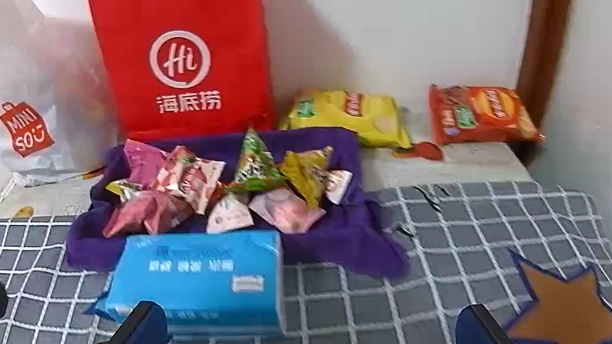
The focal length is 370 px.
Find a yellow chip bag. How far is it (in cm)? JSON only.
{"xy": [372, 116], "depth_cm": 54.0}
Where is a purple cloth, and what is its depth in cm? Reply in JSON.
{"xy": [346, 238], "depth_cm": 35.9}
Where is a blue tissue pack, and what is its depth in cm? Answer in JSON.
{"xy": [213, 283], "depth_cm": 29.3}
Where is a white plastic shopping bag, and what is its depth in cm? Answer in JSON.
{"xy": [37, 95], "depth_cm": 39.4}
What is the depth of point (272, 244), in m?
0.324
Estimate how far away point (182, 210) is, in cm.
40.9
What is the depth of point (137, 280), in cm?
29.4
